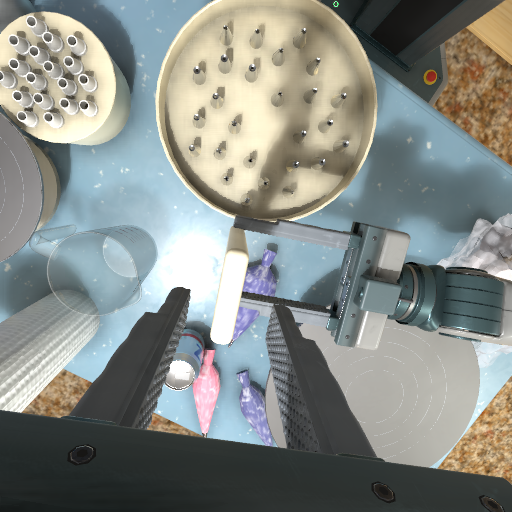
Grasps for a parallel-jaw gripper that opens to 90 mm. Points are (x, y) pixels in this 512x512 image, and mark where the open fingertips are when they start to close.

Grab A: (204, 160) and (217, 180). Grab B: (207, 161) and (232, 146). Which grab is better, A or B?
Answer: B

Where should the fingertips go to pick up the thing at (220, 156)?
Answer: [[213, 143], [226, 164]]

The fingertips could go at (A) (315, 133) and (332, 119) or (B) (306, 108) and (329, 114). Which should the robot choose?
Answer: A

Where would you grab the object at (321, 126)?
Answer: [[315, 134], [333, 118]]

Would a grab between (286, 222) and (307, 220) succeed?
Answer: No

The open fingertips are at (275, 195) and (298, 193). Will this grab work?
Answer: Yes

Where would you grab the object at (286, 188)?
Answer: [[276, 192], [297, 192]]

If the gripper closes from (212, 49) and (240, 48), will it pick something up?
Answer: No

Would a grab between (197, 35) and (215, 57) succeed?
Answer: No

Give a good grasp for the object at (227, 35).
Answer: [[212, 38], [239, 38]]

